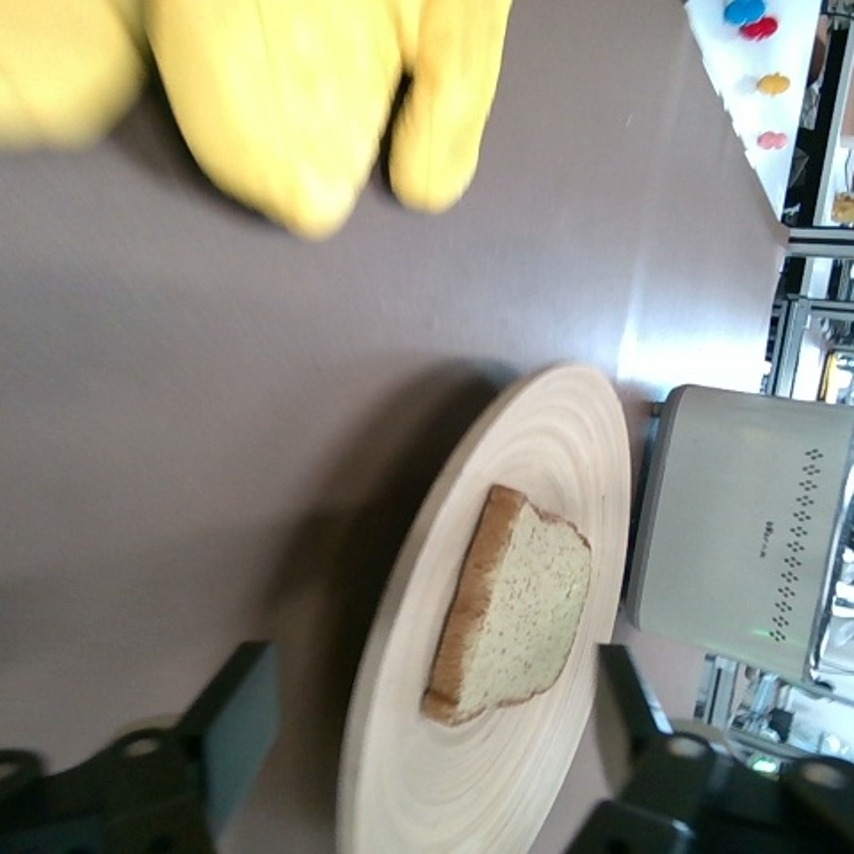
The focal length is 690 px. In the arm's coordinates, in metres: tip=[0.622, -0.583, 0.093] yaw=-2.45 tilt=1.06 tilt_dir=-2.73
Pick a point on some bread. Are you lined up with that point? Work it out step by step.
Bread: at (525, 577)
Going straight down, the gripper lands at: (184, 595)
Gap right in the picture ≈ 0.124 m
Gap up in the picture ≈ -0.043 m (measured parallel to the ground, though from here the point appears above the landing spot)
Picture right, in the arm's axes = (cos(yaw), sin(yaw)) = (cos(-2.45), sin(-2.45)) = (-0.770, -0.638)
Picture up, in the arm's axes = (-sin(yaw), cos(yaw)) = (0.638, -0.770)
Move = gap right × picture right + gap up × picture up = 0.124 × (-0.770, -0.638) + (-0.043) × (0.638, -0.770) = (-0.123, -0.046) m
Target = tip + move = (0.622, -0.583) + (-0.123, -0.046) = (0.499, -0.629) m
Distance to move = √((-0.123)² + (-0.046)²) = 0.131 m
Lined up (within 0.02 m)? 0.131 ≥ 0.02, so no
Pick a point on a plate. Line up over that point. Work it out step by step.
Plate: at (429, 787)
Going straight down, the gripper lands at: (184, 595)
Gap right in the picture ≈ 0.076 m
Gap up in the picture ≈ -0.128 m
Picture right, in the arm's axes = (cos(yaw), sin(yaw)) = (cos(-2.45), sin(-2.45)) = (-0.770, -0.638)
Picture up, in the arm's axes = (-sin(yaw), cos(yaw)) = (0.638, -0.770)
Move = gap right × picture right + gap up × picture up = 0.076 × (-0.770, -0.638) + (-0.128) × (0.638, -0.770) = (-0.140, 0.050) m
Target = tip + move = (0.622, -0.583) + (-0.140, 0.050) = (0.482, -0.533) m
Distance to move = √((-0.140)² + 0.050²) = 0.149 m
Already lined up (within 0.02 m)? 0.149 ≥ 0.02, so no
